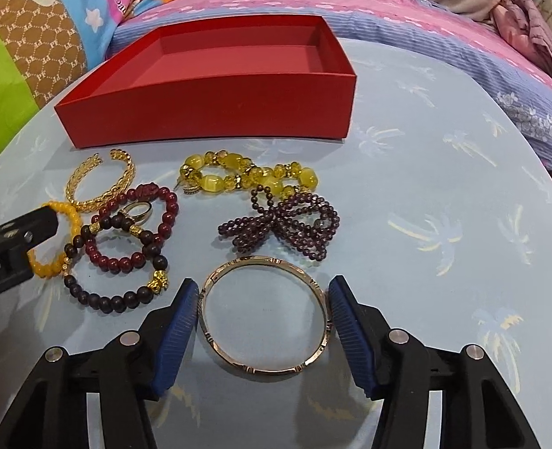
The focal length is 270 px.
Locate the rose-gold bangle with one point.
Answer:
(263, 317)

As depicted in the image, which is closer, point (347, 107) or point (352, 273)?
point (352, 273)

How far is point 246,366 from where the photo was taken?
105mm

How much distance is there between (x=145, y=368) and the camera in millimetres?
66

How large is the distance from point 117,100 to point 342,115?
161 mm

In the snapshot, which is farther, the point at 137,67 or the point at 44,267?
the point at 137,67

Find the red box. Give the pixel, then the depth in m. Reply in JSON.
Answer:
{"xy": [214, 113], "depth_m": 0.174}

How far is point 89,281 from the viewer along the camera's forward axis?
128 millimetres

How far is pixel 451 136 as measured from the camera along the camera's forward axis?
199 millimetres

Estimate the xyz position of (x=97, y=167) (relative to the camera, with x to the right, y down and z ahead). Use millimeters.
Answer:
(-143, -45, 184)

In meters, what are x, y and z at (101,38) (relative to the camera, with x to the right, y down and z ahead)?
(-0.347, -0.372, 0.373)

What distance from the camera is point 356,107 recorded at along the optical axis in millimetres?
220

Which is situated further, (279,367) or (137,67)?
(137,67)

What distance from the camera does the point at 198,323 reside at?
0.118 m

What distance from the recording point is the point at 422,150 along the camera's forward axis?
186mm

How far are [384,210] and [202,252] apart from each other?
106mm

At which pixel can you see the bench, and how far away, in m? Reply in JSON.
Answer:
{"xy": [441, 228], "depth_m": 0.144}

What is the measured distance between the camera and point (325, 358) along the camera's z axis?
10.8cm

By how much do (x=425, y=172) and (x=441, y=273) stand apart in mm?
78

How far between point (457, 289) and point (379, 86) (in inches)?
8.57
